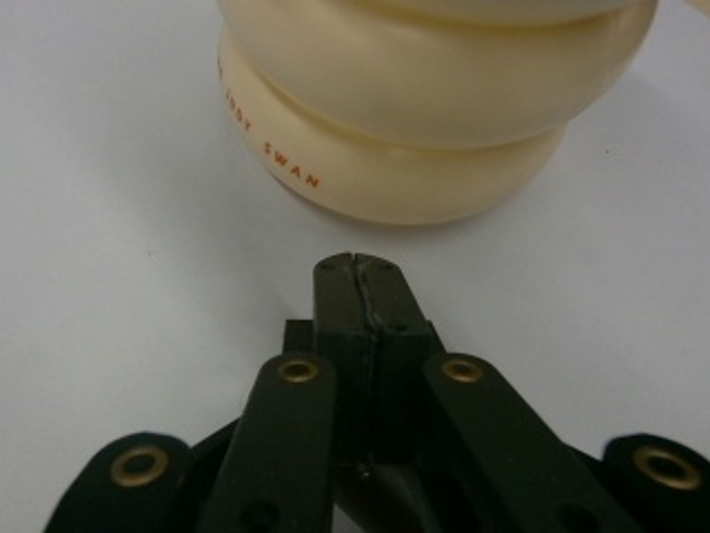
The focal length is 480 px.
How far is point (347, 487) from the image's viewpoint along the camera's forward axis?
0.264ft

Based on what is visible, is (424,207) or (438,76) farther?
(424,207)

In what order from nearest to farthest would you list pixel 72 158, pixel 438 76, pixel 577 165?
pixel 438 76 → pixel 72 158 → pixel 577 165

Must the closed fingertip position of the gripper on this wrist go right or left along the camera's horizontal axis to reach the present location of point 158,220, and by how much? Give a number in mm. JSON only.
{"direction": "left", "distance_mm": 53}

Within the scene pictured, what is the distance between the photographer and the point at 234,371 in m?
0.115

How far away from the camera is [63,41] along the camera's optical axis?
151mm

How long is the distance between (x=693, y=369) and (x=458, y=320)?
64 mm

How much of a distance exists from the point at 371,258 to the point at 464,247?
0.047 metres

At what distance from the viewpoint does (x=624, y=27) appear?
9.5cm

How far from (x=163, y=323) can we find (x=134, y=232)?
1.10 inches

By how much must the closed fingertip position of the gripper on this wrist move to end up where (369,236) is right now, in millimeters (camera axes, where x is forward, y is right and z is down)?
(25, 5, -15)

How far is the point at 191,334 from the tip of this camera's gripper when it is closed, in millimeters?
41

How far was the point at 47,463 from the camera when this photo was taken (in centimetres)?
10.0

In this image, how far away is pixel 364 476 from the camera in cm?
8.1

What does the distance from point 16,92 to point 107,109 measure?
0.029 metres

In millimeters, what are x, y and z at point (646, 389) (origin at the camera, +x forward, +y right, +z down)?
(131, 75, 32)

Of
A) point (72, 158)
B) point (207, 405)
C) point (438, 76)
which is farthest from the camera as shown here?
point (72, 158)

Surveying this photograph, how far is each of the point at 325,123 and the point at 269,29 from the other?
2.3 centimetres

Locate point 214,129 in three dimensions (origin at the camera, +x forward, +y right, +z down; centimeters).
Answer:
(14.5, -4.3, -4.2)

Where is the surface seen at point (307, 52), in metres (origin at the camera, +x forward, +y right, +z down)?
(0.090, -0.009, -0.040)

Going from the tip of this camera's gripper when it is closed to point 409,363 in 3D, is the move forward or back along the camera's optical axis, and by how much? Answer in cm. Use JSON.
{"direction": "back", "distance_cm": 3.6}

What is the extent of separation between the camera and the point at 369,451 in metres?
0.080

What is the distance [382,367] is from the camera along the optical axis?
77 mm

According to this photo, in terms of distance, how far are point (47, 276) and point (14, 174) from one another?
0.116 feet

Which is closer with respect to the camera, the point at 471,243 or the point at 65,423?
the point at 65,423

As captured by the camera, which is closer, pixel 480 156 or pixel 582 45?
pixel 582 45

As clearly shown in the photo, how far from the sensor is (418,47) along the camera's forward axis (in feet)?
0.273
